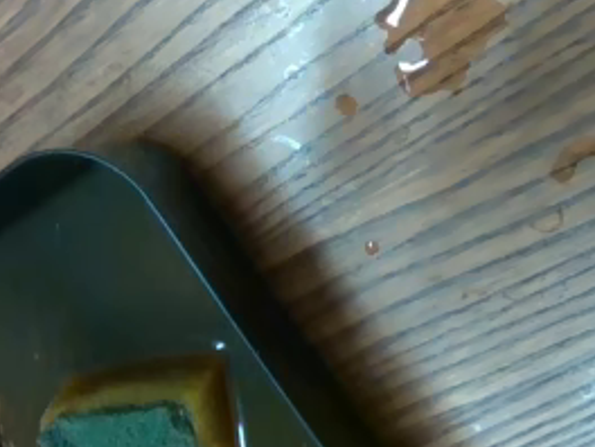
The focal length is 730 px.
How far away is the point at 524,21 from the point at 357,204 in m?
0.069

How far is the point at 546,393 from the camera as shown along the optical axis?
22.0cm

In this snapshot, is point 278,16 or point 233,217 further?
point 233,217

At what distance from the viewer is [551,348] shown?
0.215 meters

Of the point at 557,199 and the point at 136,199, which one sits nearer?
the point at 557,199

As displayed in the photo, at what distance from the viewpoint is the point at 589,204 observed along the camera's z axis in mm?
198

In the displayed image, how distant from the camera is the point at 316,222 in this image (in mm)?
218

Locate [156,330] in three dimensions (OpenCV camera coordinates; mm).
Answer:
(-44, 33, 237)

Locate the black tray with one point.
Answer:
[203, 292]

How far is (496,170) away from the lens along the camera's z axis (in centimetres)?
20.1

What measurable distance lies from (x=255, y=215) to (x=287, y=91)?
3.9cm

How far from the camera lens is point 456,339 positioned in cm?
22.0

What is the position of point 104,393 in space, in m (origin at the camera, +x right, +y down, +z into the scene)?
(-0.058, 0.052, 0.233)

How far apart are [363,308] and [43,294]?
0.338 feet

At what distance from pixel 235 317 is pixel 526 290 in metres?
0.084

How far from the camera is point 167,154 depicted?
217 millimetres

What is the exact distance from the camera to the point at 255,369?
234 millimetres
